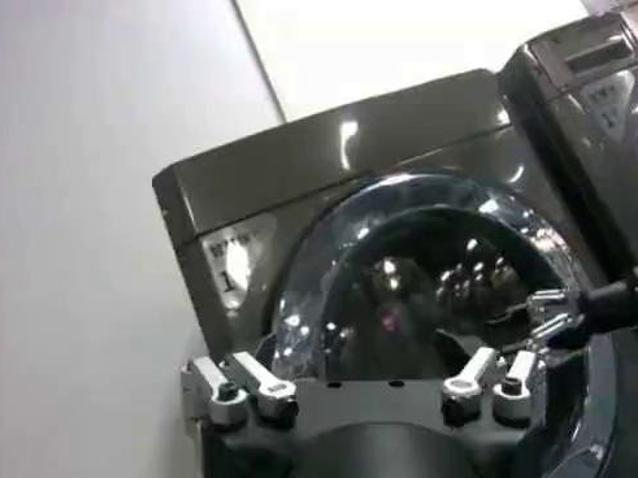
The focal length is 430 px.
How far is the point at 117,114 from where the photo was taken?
5.330ft

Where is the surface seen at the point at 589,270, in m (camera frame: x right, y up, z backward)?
(0.466, -0.055, -0.712)

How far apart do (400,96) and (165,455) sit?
1.208 meters

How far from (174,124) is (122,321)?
0.745 m

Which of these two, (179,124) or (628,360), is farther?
(179,124)

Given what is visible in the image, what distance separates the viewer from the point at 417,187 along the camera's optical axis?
2.256 ft

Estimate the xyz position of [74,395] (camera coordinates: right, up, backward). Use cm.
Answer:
(-73.2, -47.1, -131.2)

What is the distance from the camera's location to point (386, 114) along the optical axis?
30.23 inches

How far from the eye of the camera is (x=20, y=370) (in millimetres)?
1316

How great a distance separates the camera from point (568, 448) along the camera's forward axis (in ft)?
1.971

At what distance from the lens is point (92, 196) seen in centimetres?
151.1

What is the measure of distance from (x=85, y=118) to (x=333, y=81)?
38.09 inches

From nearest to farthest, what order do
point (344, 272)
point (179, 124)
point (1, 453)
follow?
1. point (344, 272)
2. point (1, 453)
3. point (179, 124)

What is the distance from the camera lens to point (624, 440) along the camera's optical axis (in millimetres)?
652

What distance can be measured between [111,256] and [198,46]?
3.026 feet

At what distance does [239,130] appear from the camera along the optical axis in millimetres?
1677

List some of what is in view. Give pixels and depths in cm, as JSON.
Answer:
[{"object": "door", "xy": [445, 299], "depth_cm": 70.4}]

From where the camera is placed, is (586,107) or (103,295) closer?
(586,107)
